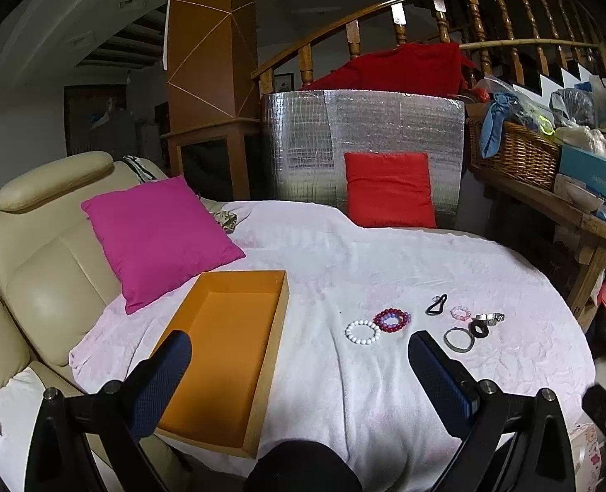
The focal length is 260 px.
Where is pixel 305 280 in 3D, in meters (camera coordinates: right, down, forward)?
(0.006, 0.083, 0.608)

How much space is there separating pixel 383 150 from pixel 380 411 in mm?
1120

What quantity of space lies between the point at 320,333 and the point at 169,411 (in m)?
0.299

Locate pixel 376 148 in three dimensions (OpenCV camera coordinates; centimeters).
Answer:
(35.4, -47.4, 113.0)

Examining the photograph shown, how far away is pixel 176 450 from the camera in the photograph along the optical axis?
1.023 ft

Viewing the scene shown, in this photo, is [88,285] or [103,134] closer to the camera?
[88,285]

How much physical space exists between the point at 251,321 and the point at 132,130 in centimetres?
455.4

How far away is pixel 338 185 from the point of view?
1261 mm

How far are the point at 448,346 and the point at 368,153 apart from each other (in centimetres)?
99.6

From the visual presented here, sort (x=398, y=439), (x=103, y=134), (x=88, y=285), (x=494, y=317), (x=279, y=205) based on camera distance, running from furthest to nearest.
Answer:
(x=103, y=134) → (x=279, y=205) → (x=88, y=285) → (x=494, y=317) → (x=398, y=439)

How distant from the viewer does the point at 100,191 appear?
68.0 centimetres

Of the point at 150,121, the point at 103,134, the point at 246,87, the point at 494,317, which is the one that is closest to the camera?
the point at 494,317

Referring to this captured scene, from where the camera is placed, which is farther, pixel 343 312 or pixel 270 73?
pixel 270 73

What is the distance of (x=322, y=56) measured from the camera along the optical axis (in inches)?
122.14

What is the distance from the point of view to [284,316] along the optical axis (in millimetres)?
481

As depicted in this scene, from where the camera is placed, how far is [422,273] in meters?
0.600

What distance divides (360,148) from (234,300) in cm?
95.1

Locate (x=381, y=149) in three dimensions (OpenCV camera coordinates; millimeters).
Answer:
(380, -469, 1126)

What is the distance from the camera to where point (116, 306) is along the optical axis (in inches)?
20.26

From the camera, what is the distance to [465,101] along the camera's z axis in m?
0.807

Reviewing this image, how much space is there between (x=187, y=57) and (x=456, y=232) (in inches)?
56.89

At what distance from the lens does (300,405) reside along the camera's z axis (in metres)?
0.318

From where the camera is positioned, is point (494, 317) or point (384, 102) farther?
point (384, 102)
